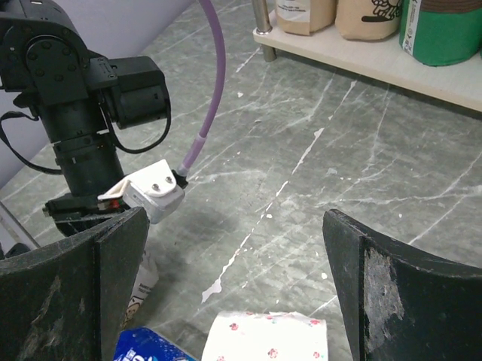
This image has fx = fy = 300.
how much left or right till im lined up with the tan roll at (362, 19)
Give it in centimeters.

right by 17.3 centimeters

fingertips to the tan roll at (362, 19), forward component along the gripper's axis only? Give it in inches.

14.8 inches

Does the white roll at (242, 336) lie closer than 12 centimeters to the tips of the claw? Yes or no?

no

